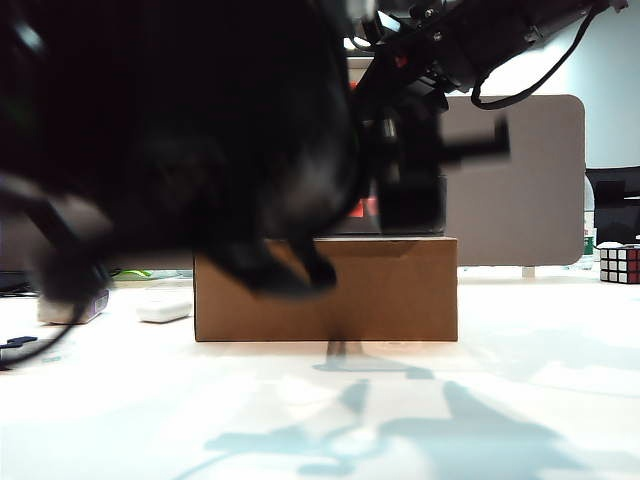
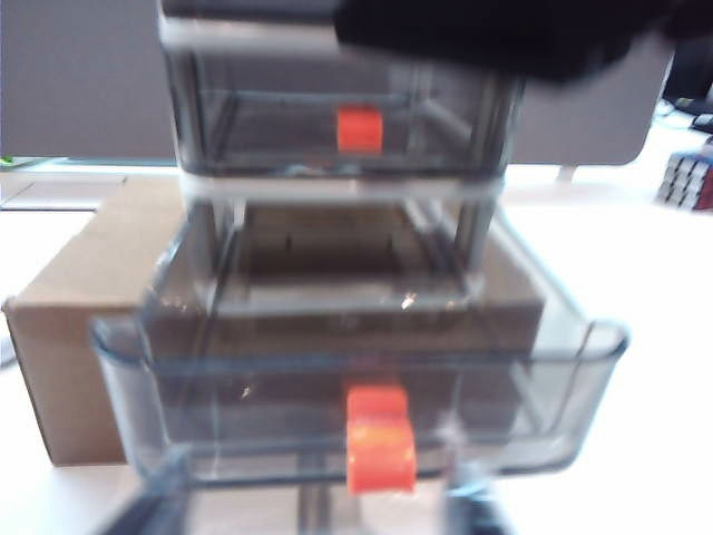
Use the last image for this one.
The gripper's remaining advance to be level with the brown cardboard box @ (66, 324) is 108 millimetres.
